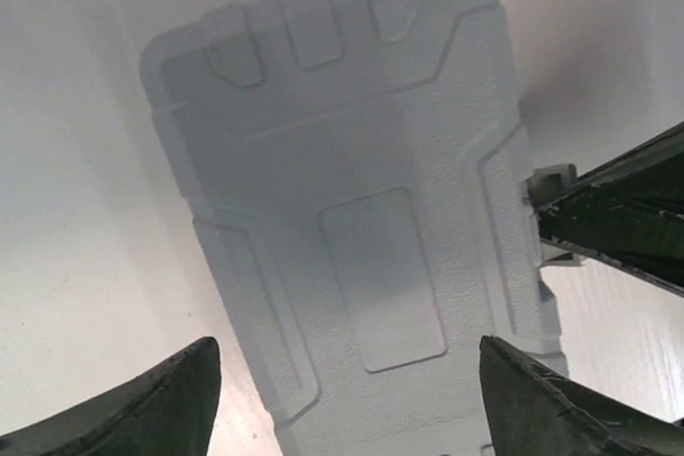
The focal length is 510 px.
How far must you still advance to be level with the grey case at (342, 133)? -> ~60 millimeters
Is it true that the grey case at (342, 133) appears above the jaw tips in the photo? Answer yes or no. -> Yes
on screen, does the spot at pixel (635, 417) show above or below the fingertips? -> Below
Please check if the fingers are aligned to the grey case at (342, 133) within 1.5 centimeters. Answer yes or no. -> No
